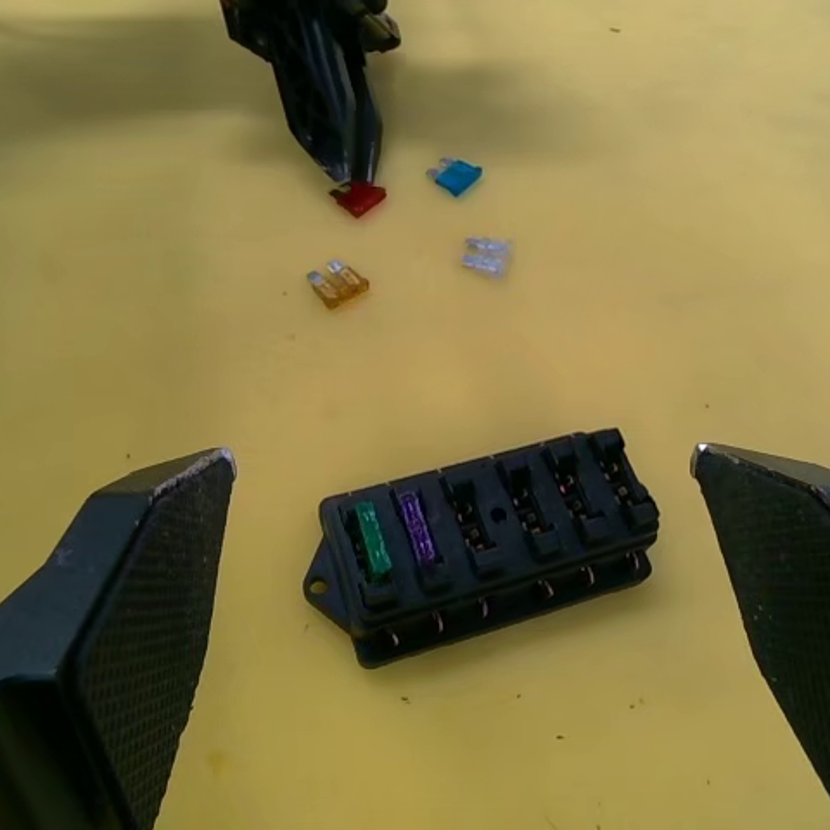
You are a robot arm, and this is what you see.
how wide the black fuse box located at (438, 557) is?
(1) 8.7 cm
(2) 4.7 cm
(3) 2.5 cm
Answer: 2
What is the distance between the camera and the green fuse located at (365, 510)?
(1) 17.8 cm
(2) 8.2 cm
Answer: 1
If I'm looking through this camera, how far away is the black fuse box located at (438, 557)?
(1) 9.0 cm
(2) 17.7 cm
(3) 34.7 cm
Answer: 2
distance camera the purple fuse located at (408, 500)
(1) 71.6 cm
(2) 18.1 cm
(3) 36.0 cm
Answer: 2
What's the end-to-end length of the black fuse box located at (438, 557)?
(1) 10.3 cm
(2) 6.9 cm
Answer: 1
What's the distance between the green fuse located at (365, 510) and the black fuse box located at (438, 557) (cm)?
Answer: 2.3 cm.
